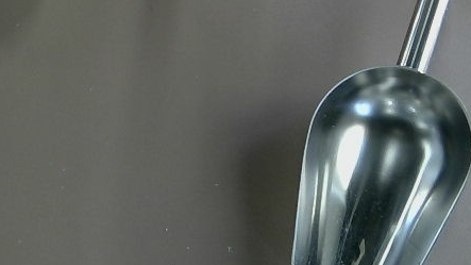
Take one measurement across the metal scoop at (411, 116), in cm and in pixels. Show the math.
True size: about 8.6 cm
Endpoints: (325, 97), (470, 129)
Apparent size = sqrt((470 - 325)^2 + (129 - 97)^2) = 148 px
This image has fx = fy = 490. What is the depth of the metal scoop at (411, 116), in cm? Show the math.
Depth = focal length * true size / apparent size = 490 * 8.6 / 148 = 28.5 cm
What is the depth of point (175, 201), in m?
0.328
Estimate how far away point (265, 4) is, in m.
0.356
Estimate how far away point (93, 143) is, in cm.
33.9
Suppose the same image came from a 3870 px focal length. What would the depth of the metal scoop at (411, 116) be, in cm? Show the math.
Depth = focal length * true size / apparent size = 3870 * 8.6 / 148 = 224.9 cm
